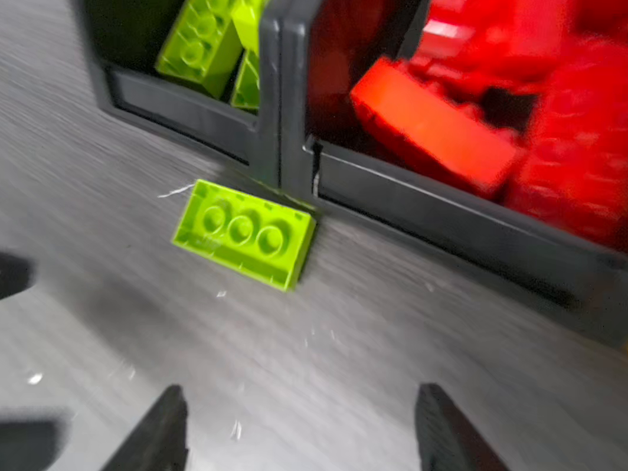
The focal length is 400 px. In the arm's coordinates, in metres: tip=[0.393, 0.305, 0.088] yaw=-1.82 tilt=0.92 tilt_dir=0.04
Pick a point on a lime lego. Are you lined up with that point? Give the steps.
Lime lego: pixel (244, 234)
Where the gripper would land if it went straight down: (366, 385)
Gap right in the image ≈ -0.049 m
Gap up in the image ≈ 0.059 m
Image right, in the arm's axes = (cos(yaw), sin(yaw)) = (cos(-1.82), sin(-1.82)) = (-0.247, -0.969)
Image up, in the arm's axes = (-sin(yaw), cos(yaw)) = (0.969, -0.247)
Move = gap right × image right + gap up × image up = -0.049 × (-0.247, -0.969) + 0.059 × (0.969, -0.247) = (0.069, 0.033) m
Goal = tip + move = (0.393, 0.305) + (0.069, 0.033) = (0.462, 0.338) m
Distance to move = √(0.069² + 0.033²) = 0.076 m
Lined up (within 0.02 m)? 0.076 ≥ 0.02, so no
